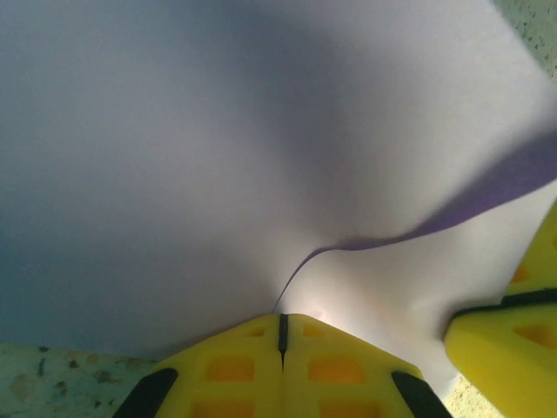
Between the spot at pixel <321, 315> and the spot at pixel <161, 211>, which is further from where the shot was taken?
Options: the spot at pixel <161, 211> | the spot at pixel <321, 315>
the spot at pixel <321, 315>
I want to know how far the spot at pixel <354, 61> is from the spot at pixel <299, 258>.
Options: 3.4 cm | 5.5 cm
5.5 cm
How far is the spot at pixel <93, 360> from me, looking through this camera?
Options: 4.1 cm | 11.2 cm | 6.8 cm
6.8 cm
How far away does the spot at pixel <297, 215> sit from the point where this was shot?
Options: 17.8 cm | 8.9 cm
8.9 cm
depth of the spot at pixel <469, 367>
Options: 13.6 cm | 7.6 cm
7.6 cm
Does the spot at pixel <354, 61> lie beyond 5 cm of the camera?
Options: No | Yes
Yes
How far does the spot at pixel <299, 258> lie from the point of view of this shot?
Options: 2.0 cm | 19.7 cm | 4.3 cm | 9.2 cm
9.2 cm
